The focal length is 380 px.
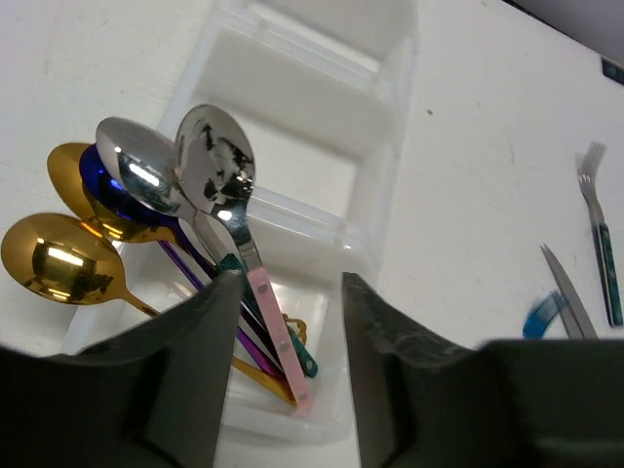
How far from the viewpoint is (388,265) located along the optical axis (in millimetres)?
338

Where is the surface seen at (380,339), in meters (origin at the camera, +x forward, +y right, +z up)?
(0.083, 0.016, -0.022)

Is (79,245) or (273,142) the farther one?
(273,142)

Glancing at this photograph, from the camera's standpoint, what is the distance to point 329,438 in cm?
22.7

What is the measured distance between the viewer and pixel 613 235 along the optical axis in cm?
45.0

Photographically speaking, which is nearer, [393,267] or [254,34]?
[254,34]

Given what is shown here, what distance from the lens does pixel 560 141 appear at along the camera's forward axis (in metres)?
0.463

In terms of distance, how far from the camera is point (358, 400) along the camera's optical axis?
10.9 cm

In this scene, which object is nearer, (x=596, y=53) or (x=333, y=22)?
(x=333, y=22)

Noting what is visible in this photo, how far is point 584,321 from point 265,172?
363mm

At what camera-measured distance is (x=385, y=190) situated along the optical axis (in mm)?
306

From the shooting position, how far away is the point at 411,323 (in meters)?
0.094

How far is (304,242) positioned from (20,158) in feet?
0.680

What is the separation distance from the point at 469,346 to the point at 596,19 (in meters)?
0.514

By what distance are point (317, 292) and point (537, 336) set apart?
0.234m

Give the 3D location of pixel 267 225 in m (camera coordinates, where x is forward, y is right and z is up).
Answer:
(0.230, -0.022, 0.007)

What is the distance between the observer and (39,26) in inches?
11.43

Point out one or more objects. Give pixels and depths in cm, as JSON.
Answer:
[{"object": "teal-handled fork", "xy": [602, 249], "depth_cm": 43.1}, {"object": "pink spoon handle", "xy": [278, 327], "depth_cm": 24.4}, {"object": "knife", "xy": [570, 302], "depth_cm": 39.7}]
